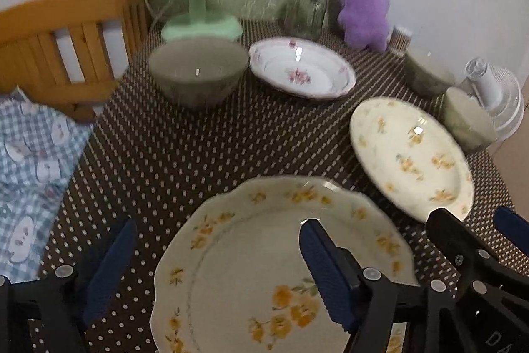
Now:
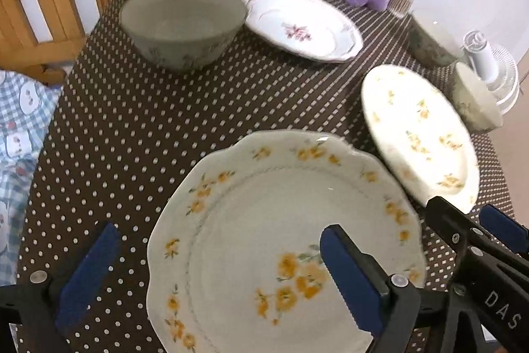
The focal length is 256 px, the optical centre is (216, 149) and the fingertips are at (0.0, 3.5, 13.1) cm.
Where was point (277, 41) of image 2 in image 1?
[279, 84]
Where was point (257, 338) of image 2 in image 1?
out of view
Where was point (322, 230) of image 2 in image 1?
[301, 229]
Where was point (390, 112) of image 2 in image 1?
[380, 139]
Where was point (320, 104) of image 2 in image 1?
[314, 137]
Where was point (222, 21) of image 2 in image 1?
[230, 66]
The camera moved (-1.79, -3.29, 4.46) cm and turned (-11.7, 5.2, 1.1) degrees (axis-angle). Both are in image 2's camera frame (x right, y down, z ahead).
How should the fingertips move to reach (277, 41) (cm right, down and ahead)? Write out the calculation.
In image 1: (279, 84)
Lens distortion: too large to triangulate
Depth by eye: about 25.6 cm
Right of the camera: about 6.7 cm
Down from the camera: about -11.7 cm
From the fingertips = (right, down, depth) - fingertips = (6.7, -11.7, 25.6) - (0.0, 3.5, 13.1) = (6.7, -15.2, 12.5) cm
Would closing now pinch that exact spot? no
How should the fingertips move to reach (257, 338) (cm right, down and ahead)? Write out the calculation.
In image 1: out of view, so can't triangulate
Depth by eye: about 14.1 cm
Right of the camera: about 2.8 cm
Down from the camera: about 13.0 cm
From the fingertips = (right, down, depth) - fingertips = (2.8, 13.0, 14.1) - (0.0, 3.5, 13.1) = (2.8, 9.5, 1.0) cm
Would closing now pinch that exact spot? no
